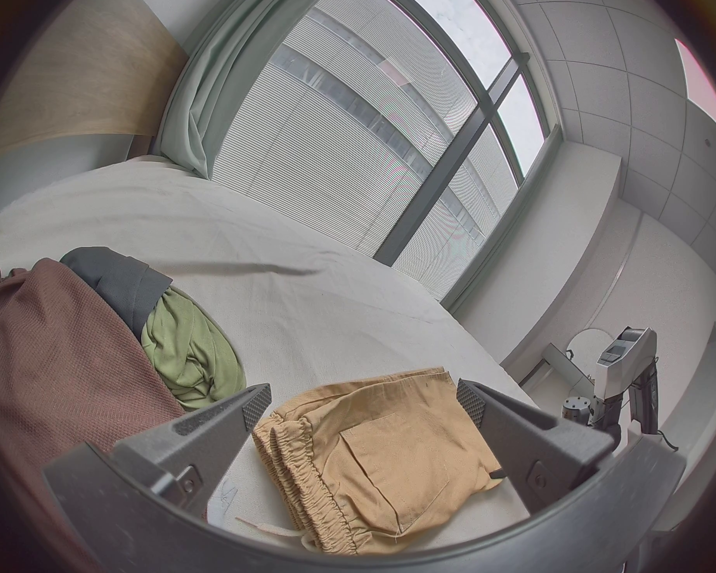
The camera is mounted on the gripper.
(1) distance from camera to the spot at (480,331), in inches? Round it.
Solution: 72 inches or so.
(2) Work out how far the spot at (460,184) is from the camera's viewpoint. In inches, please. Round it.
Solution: It's 54 inches away.
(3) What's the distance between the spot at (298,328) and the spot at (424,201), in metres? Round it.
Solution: I get 1.36 metres.
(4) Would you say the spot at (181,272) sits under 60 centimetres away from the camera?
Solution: Yes.
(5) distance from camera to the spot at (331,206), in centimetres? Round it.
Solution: 116 centimetres.
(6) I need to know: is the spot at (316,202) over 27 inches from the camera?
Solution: Yes.
